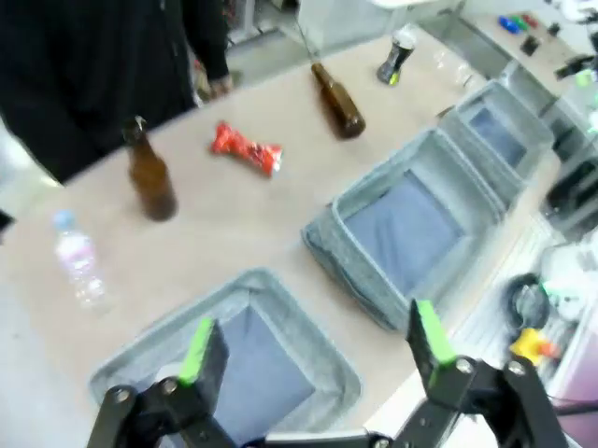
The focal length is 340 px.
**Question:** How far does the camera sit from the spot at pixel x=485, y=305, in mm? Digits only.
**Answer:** 694

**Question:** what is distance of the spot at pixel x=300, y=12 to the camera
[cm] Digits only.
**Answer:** 200.6

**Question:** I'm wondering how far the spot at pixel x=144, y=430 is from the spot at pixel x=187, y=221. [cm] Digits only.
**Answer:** 44.1

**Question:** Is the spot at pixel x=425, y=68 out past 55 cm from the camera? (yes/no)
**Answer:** yes

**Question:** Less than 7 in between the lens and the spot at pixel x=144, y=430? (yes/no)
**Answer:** yes

